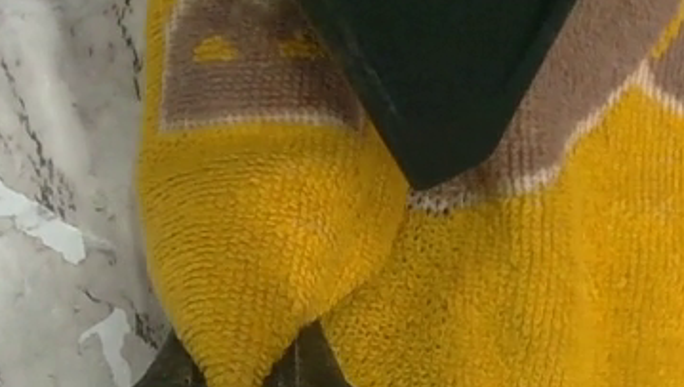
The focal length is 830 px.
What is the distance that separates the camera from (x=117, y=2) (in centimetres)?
15.8

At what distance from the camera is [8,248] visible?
5.88 inches

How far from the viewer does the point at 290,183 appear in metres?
0.12

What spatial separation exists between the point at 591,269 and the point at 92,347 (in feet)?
0.31

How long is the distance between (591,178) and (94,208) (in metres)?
0.09

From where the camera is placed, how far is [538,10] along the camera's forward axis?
10.2 centimetres

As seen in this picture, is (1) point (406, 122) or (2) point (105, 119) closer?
(1) point (406, 122)

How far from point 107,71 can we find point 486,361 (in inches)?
3.46

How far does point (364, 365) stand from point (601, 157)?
2.31 inches

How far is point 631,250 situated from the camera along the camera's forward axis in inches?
6.20

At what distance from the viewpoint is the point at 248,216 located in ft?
0.40

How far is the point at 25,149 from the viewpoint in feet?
0.50

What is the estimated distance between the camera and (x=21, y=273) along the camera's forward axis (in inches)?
5.88

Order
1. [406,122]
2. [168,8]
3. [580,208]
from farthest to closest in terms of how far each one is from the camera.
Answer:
[580,208] > [168,8] > [406,122]

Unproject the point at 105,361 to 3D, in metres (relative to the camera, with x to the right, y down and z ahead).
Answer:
(-0.044, 0.031, 0.151)

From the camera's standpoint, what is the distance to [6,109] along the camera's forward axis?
0.15 m

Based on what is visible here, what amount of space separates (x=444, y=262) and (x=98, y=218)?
0.07 metres

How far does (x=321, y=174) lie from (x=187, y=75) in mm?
26

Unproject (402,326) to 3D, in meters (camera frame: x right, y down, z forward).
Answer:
(0.010, 0.023, 0.144)

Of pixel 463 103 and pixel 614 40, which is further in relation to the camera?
pixel 614 40

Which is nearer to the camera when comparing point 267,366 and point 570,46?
point 267,366

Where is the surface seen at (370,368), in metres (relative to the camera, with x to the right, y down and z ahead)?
(0.005, 0.030, 0.143)

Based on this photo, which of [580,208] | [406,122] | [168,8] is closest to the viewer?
[406,122]
